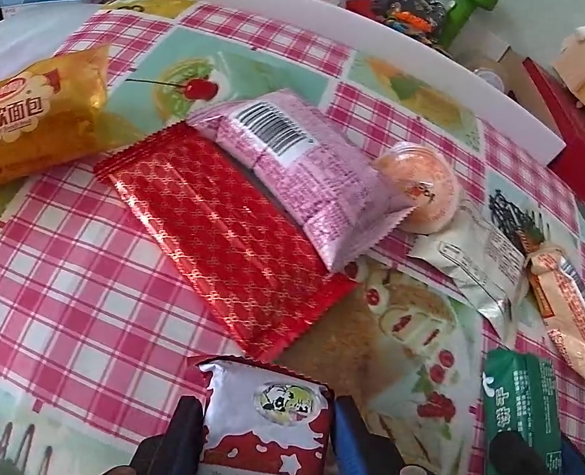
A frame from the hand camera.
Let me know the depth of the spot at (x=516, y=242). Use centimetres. Close to 23.2 cm.
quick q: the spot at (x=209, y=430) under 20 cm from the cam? Yes
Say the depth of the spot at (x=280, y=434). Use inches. The depth is 3.8 in.
